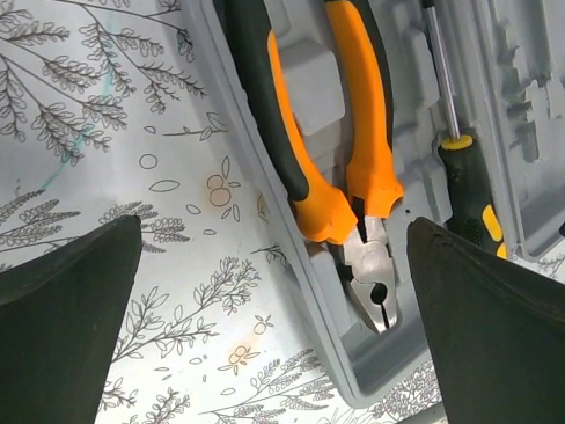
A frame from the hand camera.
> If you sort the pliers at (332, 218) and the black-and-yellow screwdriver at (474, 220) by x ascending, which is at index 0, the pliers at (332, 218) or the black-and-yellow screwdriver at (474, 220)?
the pliers
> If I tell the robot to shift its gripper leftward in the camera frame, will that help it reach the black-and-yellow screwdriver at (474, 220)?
no
